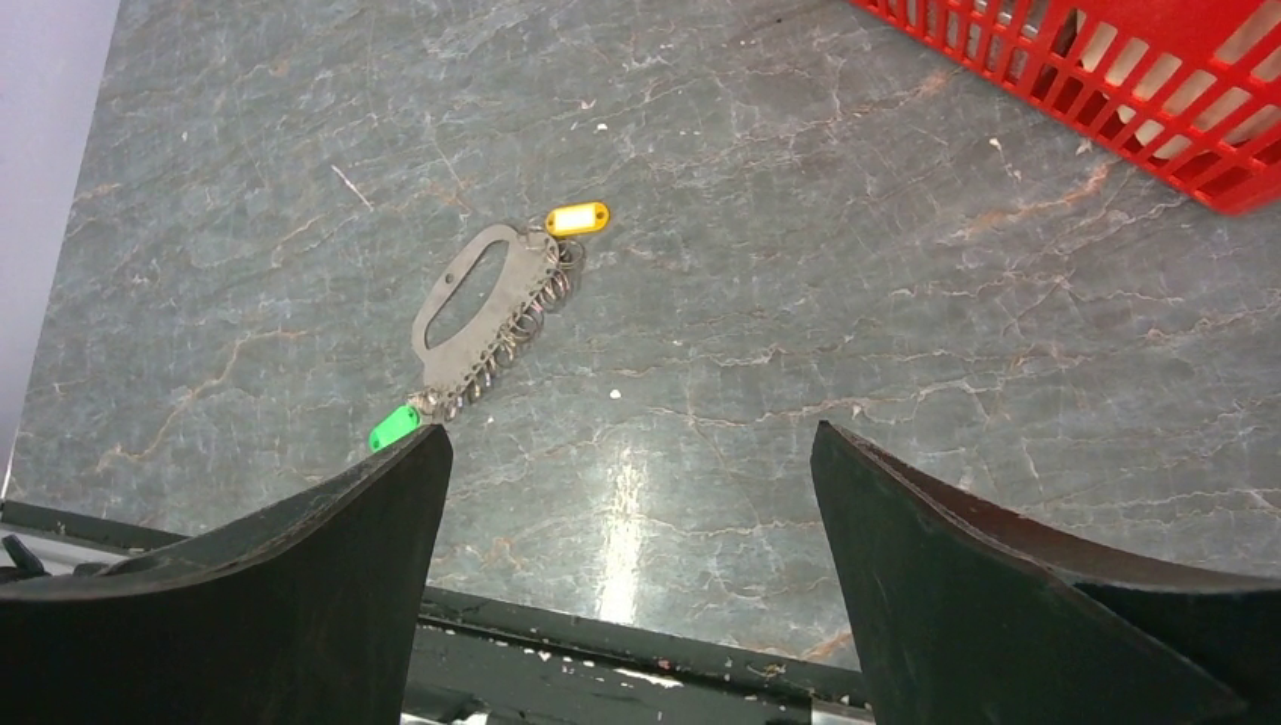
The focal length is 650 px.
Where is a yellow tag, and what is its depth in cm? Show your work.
Pixel: (585, 218)
Edge pixels: (545, 224), (608, 214)
Size in the image = √((608 − 545)² + (224 − 214)²) = 64 px
Real size ≈ 4.8 cm
Distance = focal length × real size ÷ size in the image = 650 × 4.8 ÷ 64 = 48.8 cm
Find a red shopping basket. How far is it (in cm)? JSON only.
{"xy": [1154, 71], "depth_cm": 29.5}
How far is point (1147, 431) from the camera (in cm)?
34.8
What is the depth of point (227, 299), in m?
0.58
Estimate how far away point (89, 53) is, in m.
0.72
